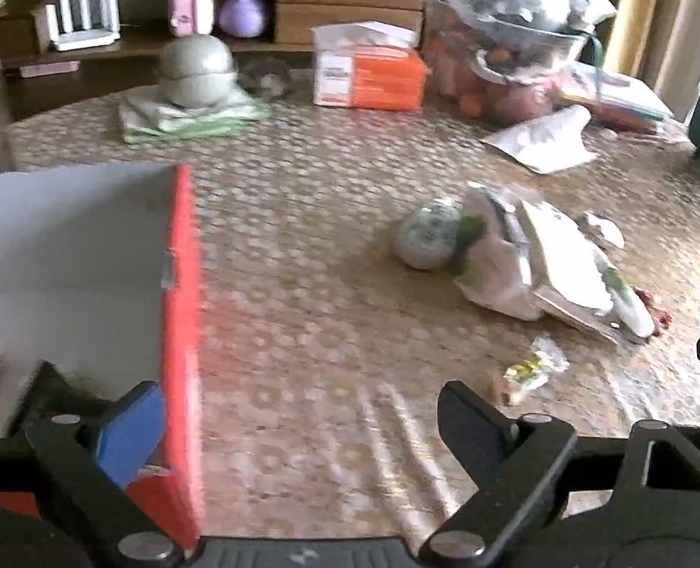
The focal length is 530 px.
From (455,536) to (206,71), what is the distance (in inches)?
23.10

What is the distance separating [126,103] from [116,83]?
1340 millimetres

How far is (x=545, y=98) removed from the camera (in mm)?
633

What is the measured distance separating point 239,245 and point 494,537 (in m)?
0.396

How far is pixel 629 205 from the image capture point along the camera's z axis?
0.561 meters

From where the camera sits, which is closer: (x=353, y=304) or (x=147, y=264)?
(x=147, y=264)

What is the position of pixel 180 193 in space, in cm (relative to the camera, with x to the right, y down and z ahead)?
(-9.9, -5.3, 29.7)

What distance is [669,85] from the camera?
1577 millimetres

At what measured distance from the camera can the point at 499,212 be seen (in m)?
0.400

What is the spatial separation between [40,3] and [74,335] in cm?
178.0

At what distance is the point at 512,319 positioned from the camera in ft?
1.342

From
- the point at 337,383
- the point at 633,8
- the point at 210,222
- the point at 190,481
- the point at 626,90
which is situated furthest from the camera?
the point at 633,8

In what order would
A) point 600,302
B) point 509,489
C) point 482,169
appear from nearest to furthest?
point 509,489 → point 600,302 → point 482,169

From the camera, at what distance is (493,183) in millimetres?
552

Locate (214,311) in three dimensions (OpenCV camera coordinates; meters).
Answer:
(-0.099, 0.021, 0.380)

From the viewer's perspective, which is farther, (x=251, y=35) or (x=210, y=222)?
(x=251, y=35)

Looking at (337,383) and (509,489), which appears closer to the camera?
(509,489)

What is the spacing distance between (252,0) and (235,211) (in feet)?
4.741

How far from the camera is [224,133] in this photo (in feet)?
1.867

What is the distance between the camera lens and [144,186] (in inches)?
12.85

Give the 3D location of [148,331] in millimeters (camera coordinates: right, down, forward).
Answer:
(-141, 35, 354)

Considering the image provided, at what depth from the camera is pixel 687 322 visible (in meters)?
0.426

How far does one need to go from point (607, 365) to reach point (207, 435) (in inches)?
11.82
